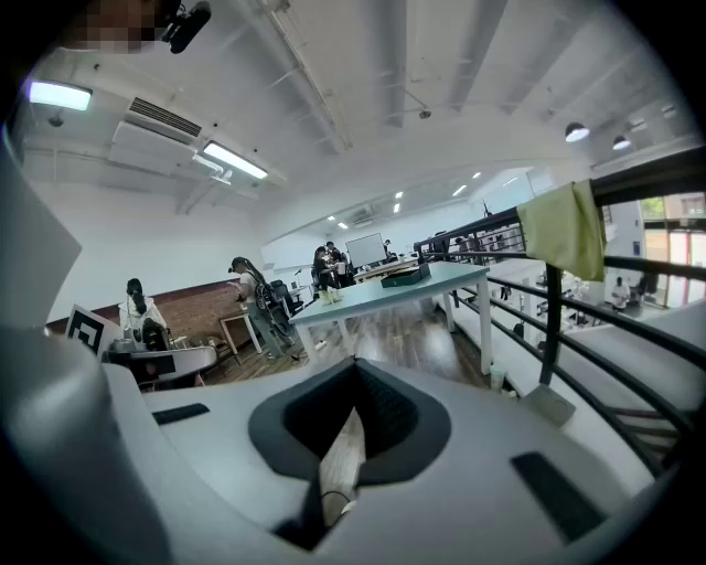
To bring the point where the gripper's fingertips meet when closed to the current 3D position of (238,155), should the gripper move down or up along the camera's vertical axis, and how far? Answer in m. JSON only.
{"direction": "up", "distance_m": 1.827}

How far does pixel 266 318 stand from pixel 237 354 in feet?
4.84

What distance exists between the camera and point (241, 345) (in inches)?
111.37

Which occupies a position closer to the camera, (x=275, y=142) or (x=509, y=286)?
(x=509, y=286)

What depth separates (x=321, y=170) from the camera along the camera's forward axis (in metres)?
3.27

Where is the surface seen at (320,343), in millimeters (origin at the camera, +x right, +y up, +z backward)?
(-480, -879, -2185)

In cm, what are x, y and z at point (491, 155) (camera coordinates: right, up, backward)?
(293.3, 269.7, -246.4)

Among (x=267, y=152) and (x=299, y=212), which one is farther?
(x=299, y=212)

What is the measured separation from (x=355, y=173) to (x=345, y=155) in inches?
20.83

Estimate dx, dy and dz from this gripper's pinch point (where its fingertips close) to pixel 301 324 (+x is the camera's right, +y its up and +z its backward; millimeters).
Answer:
(-321, -222, -867)

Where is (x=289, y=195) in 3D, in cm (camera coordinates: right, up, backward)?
(-153.8, 197.2, -350.6)

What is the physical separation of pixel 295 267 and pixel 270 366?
3.65 m

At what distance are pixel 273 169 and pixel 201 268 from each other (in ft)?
7.76

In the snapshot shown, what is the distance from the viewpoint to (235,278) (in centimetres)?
305.7

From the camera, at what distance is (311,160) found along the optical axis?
122.36 inches

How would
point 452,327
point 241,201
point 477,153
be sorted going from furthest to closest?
point 241,201 → point 477,153 → point 452,327

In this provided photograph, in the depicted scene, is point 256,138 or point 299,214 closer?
point 256,138

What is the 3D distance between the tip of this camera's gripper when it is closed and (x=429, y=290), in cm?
81.3

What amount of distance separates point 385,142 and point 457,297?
11.037ft

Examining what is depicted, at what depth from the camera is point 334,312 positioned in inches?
35.92

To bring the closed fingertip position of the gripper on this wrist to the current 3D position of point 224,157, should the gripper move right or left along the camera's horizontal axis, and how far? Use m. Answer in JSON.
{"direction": "left", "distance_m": 1.800}

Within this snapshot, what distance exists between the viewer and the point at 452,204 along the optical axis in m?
5.00

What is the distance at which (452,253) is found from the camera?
1.54 meters

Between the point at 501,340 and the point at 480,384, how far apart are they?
398mm

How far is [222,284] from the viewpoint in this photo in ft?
9.12

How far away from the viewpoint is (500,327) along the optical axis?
2.900 feet

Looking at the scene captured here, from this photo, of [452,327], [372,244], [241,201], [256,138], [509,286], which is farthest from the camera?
[372,244]
